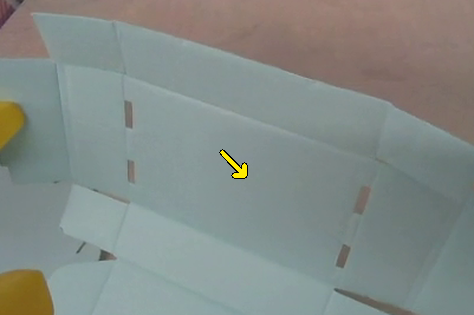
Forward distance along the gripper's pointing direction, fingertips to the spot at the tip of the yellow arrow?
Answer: Around 0.154 meters.
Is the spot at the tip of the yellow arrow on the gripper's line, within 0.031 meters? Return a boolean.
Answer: False
